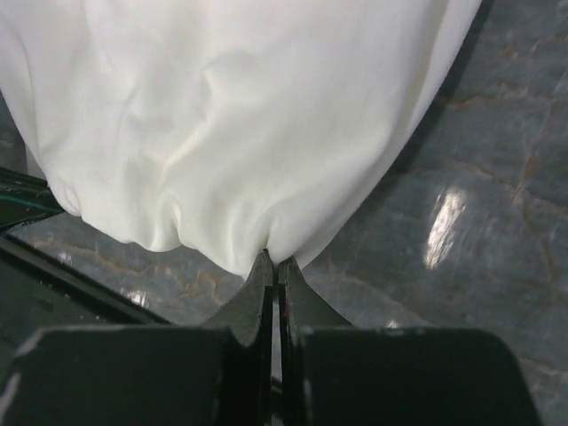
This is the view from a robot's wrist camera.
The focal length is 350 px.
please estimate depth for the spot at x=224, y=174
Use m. Approx. 0.161 m
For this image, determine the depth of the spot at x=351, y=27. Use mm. Approx. 140 mm
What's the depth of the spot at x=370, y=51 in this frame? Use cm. Approx. 13.9 cm
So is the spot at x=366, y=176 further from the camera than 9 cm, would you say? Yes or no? Yes
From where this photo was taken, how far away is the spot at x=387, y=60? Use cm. Approx. 13.7 cm
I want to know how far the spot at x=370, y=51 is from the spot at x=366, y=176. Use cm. Approx. 5.0 cm
